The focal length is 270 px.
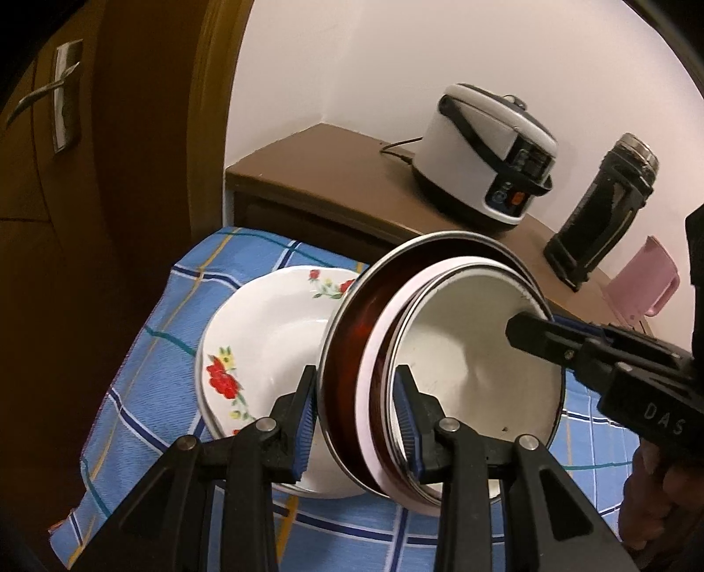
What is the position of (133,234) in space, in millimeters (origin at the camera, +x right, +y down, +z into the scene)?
(-327, -99, 291)

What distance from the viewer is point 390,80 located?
1.496 ft

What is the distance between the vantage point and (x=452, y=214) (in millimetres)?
363

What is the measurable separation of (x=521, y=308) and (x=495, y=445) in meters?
0.092

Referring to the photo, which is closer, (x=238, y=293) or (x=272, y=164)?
(x=238, y=293)

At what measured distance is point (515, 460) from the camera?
6.0 centimetres

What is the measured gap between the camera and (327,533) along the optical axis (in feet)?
0.419

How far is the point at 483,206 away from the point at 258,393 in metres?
0.342

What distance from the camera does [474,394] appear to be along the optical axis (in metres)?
0.155

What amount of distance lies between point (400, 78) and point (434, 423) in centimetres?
66.3

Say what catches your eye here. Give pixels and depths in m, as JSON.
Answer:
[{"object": "flowered plate", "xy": [264, 348], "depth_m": 0.191}, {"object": "blue cloth", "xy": [145, 379], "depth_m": 0.156}]

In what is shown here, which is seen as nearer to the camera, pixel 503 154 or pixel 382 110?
pixel 503 154

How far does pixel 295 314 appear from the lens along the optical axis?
217mm

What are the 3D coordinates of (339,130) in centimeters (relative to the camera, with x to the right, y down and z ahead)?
(-3.2, -39.9, 53.5)

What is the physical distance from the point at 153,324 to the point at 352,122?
598 millimetres

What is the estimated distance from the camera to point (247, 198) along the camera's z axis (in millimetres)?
319

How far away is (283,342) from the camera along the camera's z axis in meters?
0.203
